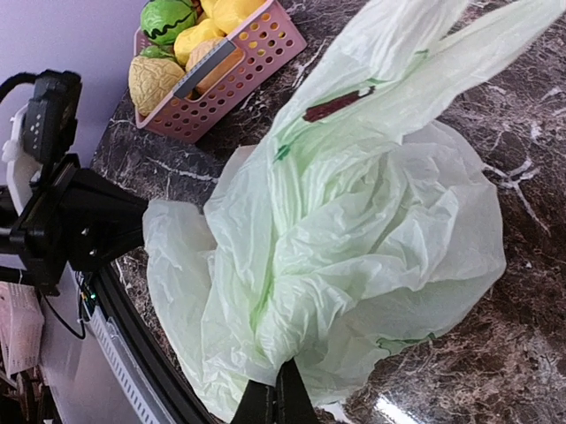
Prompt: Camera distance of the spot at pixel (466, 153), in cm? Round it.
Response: around 19 centimetres

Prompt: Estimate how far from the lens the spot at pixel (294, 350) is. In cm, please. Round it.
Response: around 9 centimetres

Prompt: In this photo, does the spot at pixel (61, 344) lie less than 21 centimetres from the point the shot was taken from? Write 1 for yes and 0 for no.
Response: 0

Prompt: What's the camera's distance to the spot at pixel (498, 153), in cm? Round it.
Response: around 18 centimetres

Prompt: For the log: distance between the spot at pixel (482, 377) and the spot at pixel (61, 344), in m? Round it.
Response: around 0.75 metres

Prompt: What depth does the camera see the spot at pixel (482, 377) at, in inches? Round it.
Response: around 6 inches

